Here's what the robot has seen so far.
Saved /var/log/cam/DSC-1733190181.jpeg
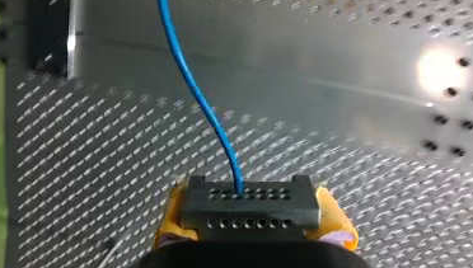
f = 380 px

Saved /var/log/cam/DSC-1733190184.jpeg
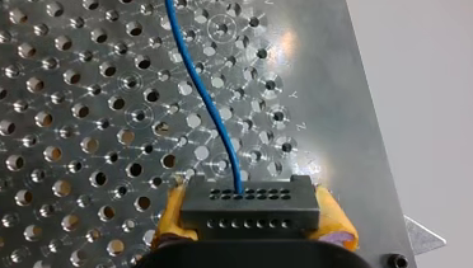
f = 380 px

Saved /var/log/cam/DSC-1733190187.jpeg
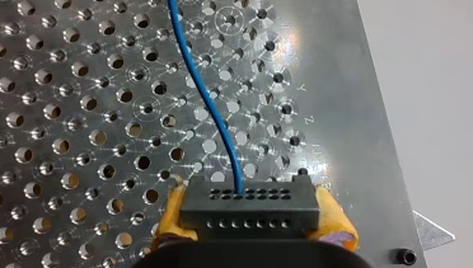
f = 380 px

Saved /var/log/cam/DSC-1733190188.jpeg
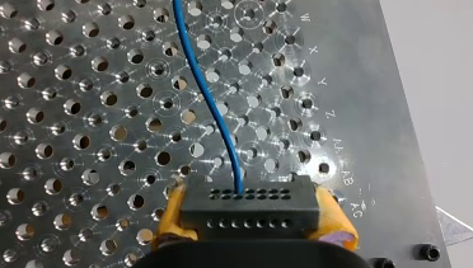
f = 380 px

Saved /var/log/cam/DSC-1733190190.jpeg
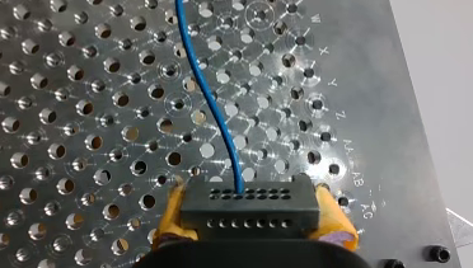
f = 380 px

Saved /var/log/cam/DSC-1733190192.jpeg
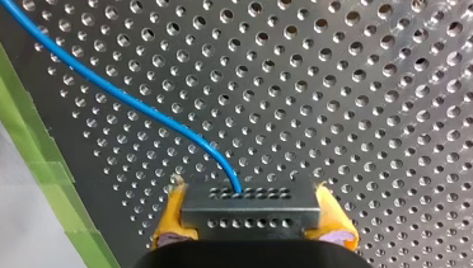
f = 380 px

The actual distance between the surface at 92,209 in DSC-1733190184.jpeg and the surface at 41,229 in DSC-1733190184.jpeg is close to 1.1 inches.
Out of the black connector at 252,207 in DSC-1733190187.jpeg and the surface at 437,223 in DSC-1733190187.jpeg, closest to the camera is the black connector at 252,207 in DSC-1733190187.jpeg.
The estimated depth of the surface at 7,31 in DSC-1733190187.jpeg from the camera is 8.6 inches.
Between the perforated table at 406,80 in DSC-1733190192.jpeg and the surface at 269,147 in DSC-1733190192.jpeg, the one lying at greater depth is the surface at 269,147 in DSC-1733190192.jpeg.
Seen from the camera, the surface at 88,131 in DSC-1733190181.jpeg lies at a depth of 18.5 inches.
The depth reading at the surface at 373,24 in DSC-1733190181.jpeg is 15.4 inches.
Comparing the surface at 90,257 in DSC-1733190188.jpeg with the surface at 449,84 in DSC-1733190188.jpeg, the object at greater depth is the surface at 449,84 in DSC-1733190188.jpeg.
